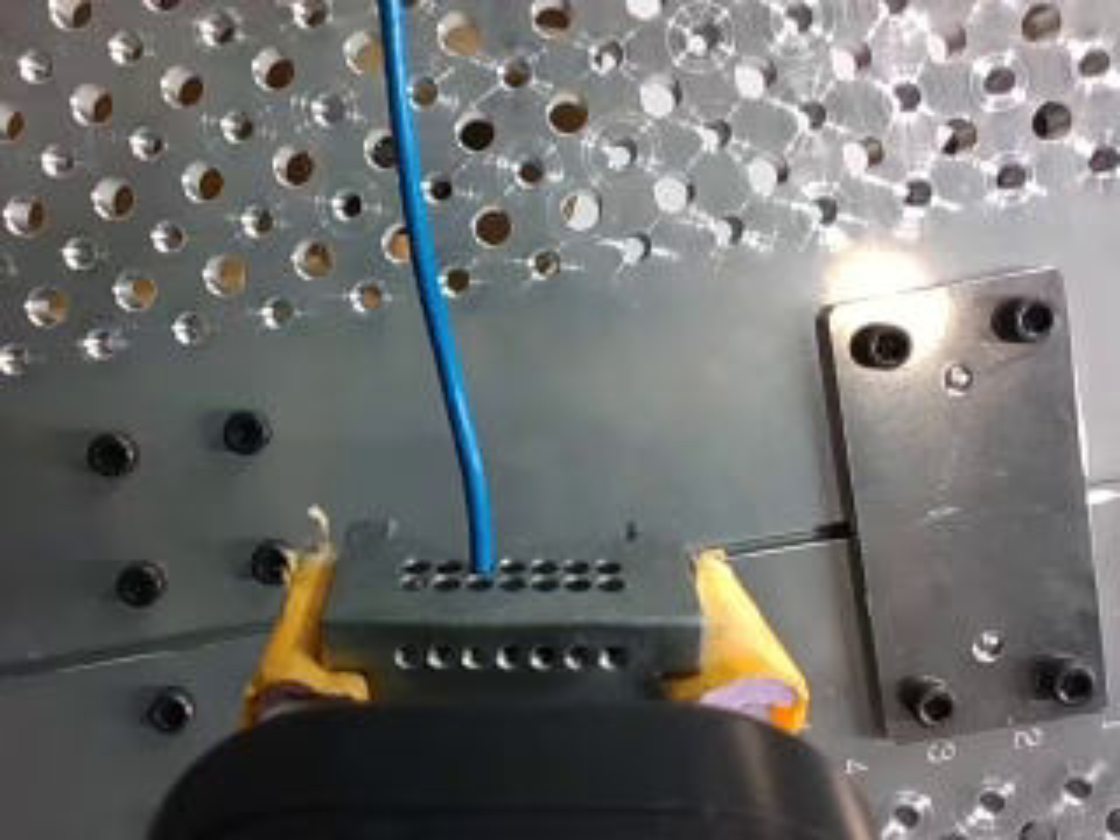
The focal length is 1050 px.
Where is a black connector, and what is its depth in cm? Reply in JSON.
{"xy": [509, 614], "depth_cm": 11.1}
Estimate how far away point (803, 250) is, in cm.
22.8
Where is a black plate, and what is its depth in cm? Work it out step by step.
Position in the image: (960, 509)
Endpoints: (939, 286), (994, 727)
Span in pixels = √((994 − 939)² + (727 − 286)²) = 444 px
Real span ≈ 9.9 cm
Depth = focal length × real span / span in pixels = 1050 × 9.9 / 444 = 23.4 cm
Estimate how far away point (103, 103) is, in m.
0.229
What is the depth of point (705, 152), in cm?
22.6
